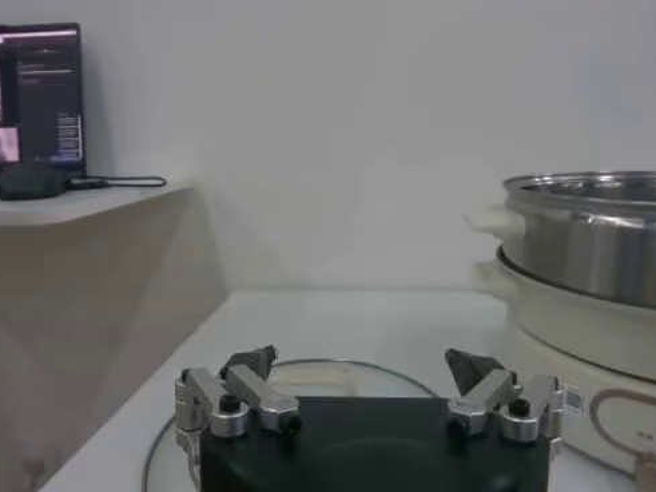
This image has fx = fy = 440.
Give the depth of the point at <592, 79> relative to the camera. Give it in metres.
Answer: 0.669 meters
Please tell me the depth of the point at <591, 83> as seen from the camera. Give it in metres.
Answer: 0.670 meters
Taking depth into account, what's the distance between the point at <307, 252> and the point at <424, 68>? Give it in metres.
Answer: 0.363 meters
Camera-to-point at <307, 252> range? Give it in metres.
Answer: 0.791 meters
